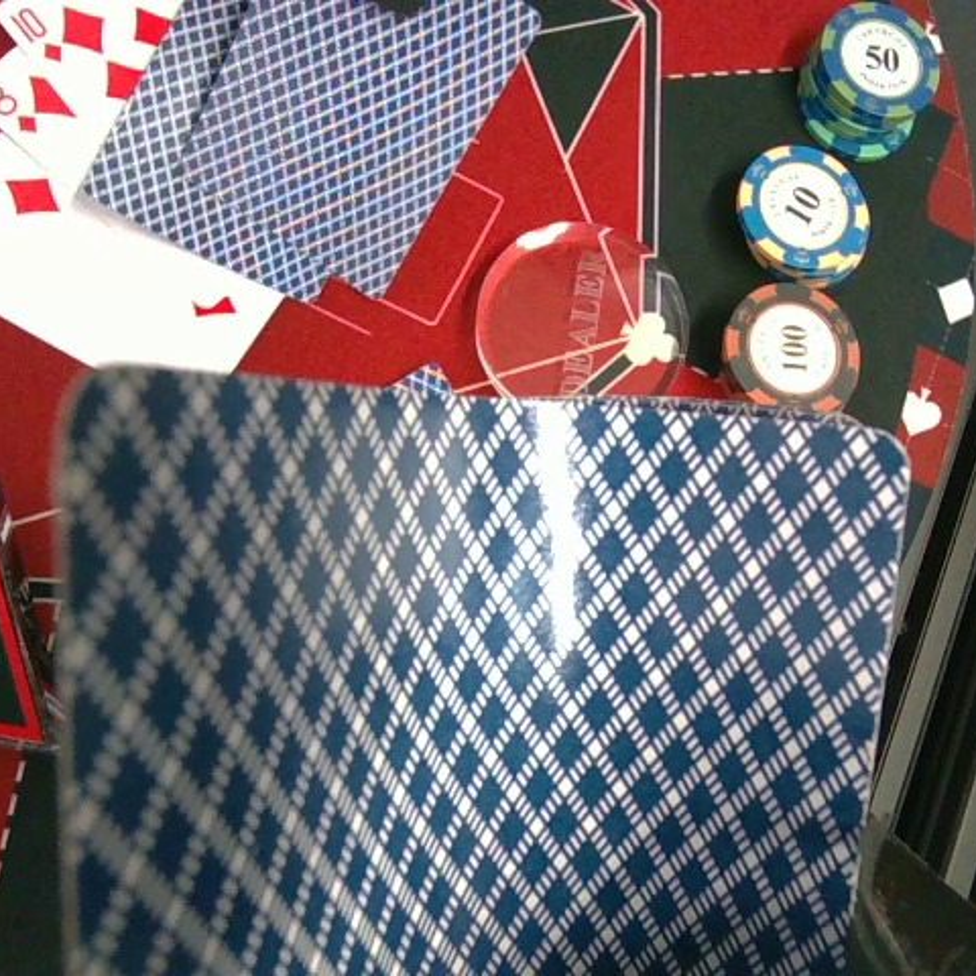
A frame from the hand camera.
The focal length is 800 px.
- The card at pixel (82,279), relative to the gripper: left side or right side?
- It's left for the card at pixel (82,279).
- Report the card at pixel (82,279)'s offset above or below the gripper's aim line in the gripper's frame. A rough figure will do.
- About 33 mm up.
- How far ahead along the tool axis is the card at pixel (82,279) from the TCP? A rough figure will do.
- About 138 mm.
